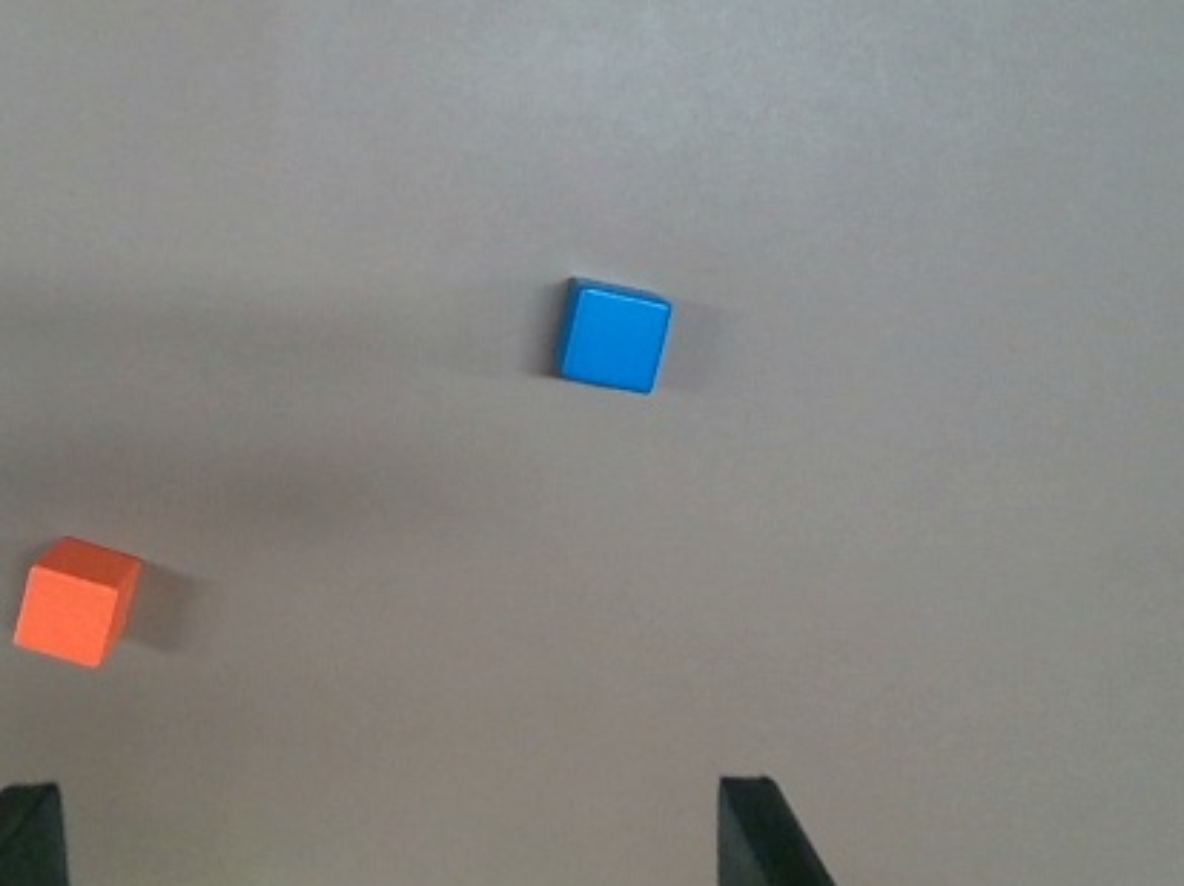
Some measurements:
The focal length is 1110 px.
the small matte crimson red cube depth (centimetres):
61
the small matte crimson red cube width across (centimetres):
6
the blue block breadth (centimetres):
5
